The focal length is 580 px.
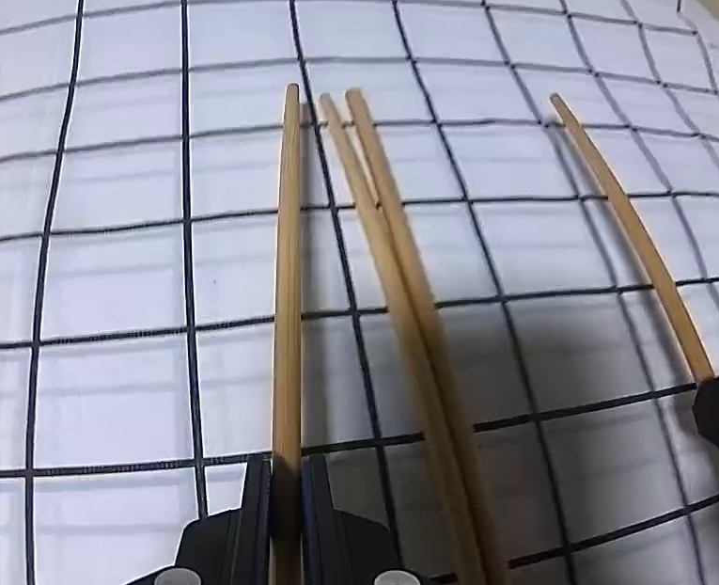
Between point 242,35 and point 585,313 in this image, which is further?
point 242,35

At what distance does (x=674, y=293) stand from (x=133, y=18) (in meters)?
0.239

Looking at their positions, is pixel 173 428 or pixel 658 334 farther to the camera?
pixel 658 334

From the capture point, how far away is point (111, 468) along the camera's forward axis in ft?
0.442

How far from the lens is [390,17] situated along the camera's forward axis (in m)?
0.241

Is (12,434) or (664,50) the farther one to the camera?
(664,50)

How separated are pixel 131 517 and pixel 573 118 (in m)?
0.220

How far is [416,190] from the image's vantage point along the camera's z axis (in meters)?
0.196

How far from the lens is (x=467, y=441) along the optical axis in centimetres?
15.1

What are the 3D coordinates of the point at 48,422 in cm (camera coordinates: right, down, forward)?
(-8.4, 3.5, 13.8)

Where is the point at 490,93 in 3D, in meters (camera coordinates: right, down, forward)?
(0.057, -0.084, 0.230)

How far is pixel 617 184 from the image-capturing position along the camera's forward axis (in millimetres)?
205

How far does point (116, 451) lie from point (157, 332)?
0.036 m

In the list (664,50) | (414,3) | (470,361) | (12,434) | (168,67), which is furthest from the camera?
(664,50)

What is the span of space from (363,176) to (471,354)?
7.1cm

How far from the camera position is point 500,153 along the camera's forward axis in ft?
0.695

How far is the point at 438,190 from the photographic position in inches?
7.77

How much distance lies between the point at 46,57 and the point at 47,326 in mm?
131

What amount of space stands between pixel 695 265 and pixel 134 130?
21.9 centimetres

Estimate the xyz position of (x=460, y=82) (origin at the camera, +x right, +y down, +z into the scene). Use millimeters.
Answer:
(44, -89, 232)

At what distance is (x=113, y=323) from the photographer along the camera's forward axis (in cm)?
15.6

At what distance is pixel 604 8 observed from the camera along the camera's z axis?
269mm

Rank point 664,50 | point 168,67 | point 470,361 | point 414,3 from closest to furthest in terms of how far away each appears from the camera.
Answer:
point 470,361 → point 168,67 → point 414,3 → point 664,50
